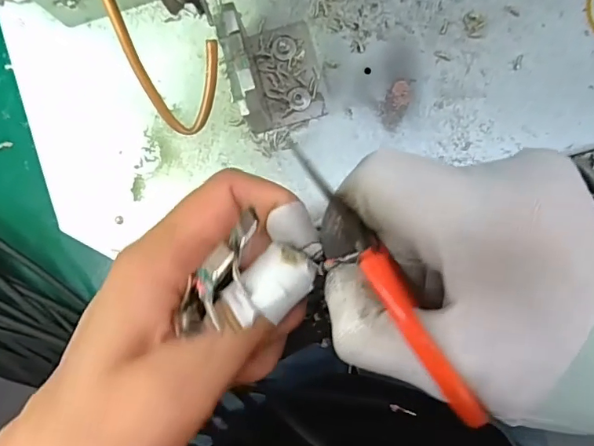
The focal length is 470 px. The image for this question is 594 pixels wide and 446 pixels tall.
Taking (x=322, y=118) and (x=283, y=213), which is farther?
(x=322, y=118)

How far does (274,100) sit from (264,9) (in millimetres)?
49

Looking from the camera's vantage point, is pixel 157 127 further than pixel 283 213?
Yes

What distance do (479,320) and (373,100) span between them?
15.5 centimetres

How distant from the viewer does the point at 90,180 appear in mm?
265

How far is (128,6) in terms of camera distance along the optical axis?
0.868ft

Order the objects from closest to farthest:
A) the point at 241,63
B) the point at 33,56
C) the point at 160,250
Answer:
the point at 160,250, the point at 241,63, the point at 33,56

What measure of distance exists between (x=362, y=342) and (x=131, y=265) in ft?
0.248

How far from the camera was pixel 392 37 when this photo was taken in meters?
0.255

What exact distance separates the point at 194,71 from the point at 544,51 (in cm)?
18.6

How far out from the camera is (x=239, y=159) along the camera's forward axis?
0.852 ft

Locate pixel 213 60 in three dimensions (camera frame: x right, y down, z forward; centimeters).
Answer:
(-3.0, -5.9, 18.1)

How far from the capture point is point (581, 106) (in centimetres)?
24.4

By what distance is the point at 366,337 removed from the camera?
0.463ft

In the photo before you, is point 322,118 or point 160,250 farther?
point 322,118

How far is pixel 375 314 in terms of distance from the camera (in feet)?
0.466

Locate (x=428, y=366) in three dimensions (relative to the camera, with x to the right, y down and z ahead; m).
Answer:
(0.038, 0.041, 0.132)

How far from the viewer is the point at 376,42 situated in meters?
0.255

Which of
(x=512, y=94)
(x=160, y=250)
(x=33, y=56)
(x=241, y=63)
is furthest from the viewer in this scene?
(x=33, y=56)

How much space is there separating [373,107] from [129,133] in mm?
129

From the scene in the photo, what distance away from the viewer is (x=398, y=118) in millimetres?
251

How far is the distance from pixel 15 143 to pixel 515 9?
284 mm

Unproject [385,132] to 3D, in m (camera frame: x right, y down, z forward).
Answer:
(0.048, -0.048, 0.252)
